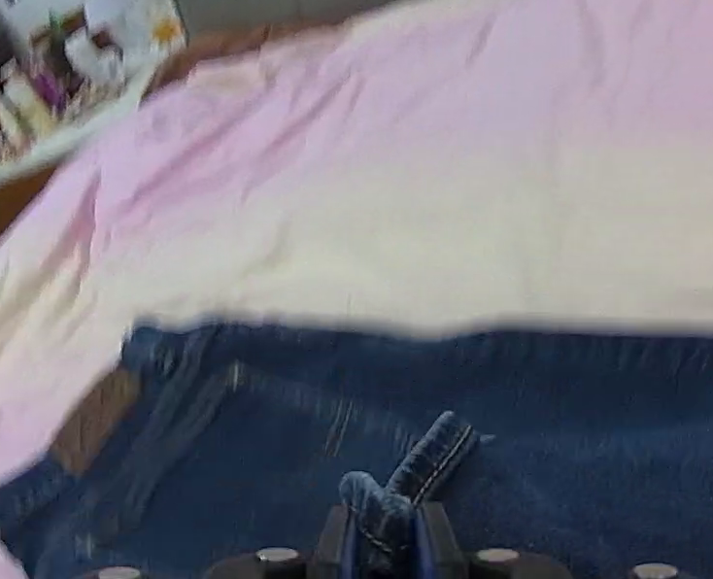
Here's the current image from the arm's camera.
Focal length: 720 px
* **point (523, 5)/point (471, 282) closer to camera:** point (471, 282)
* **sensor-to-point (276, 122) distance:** 73.6 cm
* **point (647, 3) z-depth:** 57.4 cm
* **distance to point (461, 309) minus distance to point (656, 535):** 15.7 cm
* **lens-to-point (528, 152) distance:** 50.5 cm
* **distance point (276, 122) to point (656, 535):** 57.8 cm
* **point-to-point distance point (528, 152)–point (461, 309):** 14.9 cm
